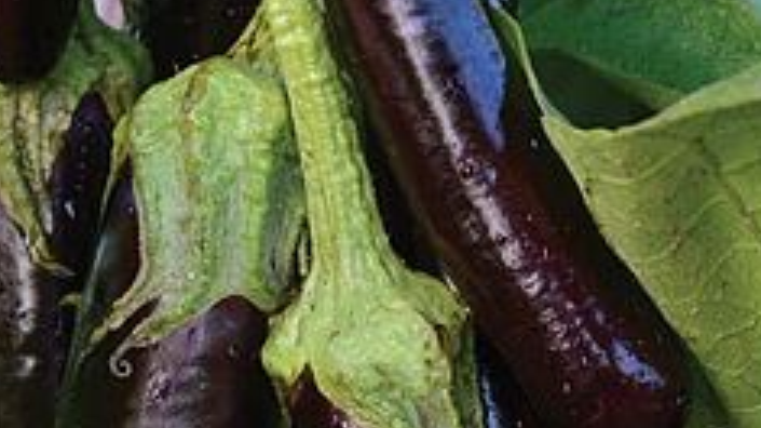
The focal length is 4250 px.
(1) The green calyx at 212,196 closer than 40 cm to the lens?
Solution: no
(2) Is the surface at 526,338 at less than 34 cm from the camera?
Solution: no
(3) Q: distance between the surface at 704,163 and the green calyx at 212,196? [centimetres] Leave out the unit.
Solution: 8.4
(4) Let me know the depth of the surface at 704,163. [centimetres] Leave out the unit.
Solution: 71.9
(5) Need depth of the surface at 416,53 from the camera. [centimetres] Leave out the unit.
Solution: 70.0
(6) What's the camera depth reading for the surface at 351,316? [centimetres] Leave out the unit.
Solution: 70.0
